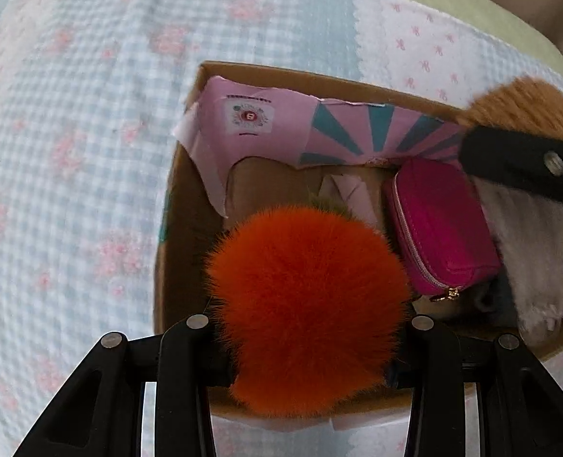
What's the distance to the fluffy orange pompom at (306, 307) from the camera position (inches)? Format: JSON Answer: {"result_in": 2.9}
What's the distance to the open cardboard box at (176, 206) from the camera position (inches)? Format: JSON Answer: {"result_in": 5.2}
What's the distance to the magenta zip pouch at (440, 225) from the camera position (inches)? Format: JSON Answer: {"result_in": 7.0}
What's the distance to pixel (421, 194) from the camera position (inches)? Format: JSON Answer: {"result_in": 7.4}
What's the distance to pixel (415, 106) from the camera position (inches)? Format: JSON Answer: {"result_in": 5.9}
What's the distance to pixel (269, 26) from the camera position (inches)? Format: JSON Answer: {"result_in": 9.9}
